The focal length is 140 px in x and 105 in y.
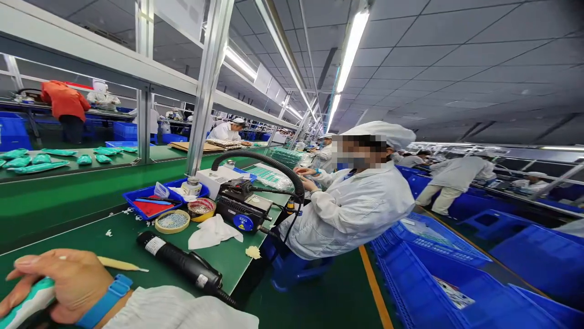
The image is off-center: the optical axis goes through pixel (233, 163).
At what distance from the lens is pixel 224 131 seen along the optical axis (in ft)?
6.214

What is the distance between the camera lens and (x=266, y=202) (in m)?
0.428

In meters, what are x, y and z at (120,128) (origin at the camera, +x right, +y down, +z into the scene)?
(-2.257, -0.926, 2.883)

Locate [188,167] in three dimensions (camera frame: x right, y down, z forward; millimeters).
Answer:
(-173, 25, 558)

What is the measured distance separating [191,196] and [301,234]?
2.250 feet

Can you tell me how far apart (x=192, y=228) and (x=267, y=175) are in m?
0.586

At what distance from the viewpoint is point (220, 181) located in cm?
52.1

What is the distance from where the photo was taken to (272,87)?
5.121ft

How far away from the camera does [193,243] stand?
1.118 feet

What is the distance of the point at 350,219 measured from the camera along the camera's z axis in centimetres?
57.0

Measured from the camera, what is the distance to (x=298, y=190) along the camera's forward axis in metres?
0.447

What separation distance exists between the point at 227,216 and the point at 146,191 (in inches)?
10.39

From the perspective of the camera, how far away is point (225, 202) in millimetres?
432

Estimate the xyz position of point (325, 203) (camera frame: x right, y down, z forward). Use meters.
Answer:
(0.427, 0.250, 0.665)

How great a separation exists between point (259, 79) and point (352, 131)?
3.613 feet

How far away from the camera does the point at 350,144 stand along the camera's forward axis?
3.422 feet

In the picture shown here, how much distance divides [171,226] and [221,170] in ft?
1.023
